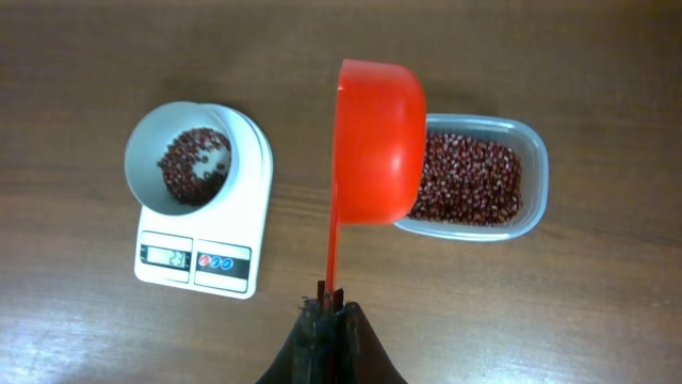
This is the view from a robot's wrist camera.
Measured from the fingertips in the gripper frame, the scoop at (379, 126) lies 1.2 cm to the right, 4.7 cm up and 2.4 cm forward.
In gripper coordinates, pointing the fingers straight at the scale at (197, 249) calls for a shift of 16.9 cm to the left and 16.2 cm down.
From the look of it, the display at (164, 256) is 41.8 cm from the camera.
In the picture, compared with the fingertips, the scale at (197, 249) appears higher.
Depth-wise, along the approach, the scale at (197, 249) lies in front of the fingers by 27.3 cm.
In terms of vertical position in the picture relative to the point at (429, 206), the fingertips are further down.
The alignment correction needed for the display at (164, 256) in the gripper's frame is 21.3 cm to the left and 17.4 cm down.
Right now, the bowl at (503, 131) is 31.0 cm from the gripper tips.
